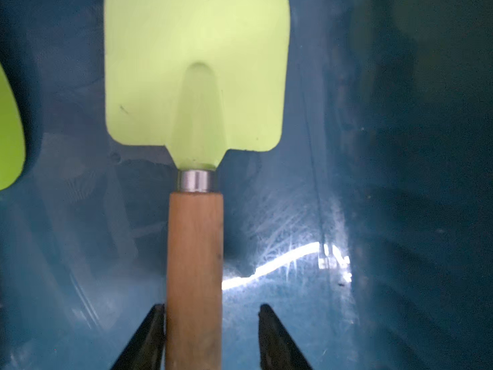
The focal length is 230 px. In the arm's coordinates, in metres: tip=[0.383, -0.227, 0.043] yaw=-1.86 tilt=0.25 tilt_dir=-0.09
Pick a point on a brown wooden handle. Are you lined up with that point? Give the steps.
Brown wooden handle: at (195, 251)
Where the gripper would land: (215, 296)
Offset right in the picture ≈ -0.007 m
Offset up in the picture ≈ 0.023 m
Picture right, in the arm's axes = (cos(yaw), sin(yaw)) = (cos(-1.86), sin(-1.86)) = (-0.285, -0.958)
Picture up, in the arm's axes = (-sin(yaw), cos(yaw)) = (0.958, -0.285)
Move = offset right × picture right + offset up × picture up = -0.007 × (-0.285, -0.958) + 0.023 × (0.958, -0.285) = (0.024, 0.000) m
Goal = tip + move = (0.383, -0.227) + (0.024, 0.000) = (0.407, -0.227) m
Distance to move = √(0.024² + 0.000²) = 0.024 m
Lined up (within 0.02 m)? 0.024 ≥ 0.02, so no
